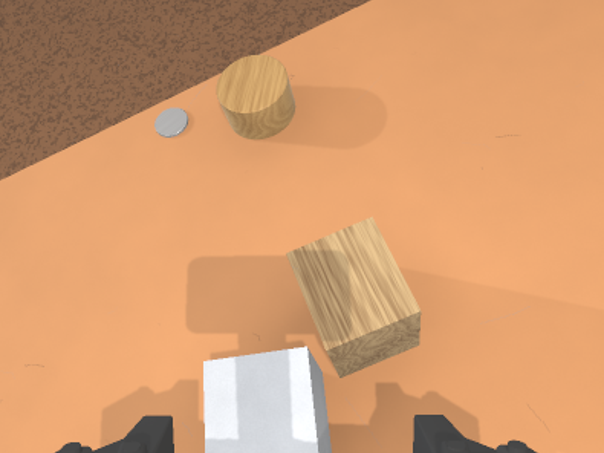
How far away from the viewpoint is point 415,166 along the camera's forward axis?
30.0cm

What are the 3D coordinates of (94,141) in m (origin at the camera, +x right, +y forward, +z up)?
(-0.128, 0.348, 0.052)

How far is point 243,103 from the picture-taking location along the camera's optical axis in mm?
308

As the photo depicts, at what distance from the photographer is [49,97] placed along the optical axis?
1664mm

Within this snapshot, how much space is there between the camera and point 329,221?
294mm

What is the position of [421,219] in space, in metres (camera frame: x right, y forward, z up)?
(0.059, 0.285, 0.003)

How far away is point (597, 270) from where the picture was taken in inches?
10.16

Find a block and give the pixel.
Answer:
(357,297)

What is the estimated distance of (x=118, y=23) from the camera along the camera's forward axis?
175.6 cm

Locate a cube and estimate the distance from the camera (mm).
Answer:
(265, 415), 210 mm

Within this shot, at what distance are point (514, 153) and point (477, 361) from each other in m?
0.110

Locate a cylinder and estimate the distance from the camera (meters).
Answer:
(256, 97), 0.308 meters

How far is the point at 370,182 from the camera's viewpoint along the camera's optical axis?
300mm

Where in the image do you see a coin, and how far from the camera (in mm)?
(172, 123), 341 mm

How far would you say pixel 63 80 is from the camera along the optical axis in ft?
5.531
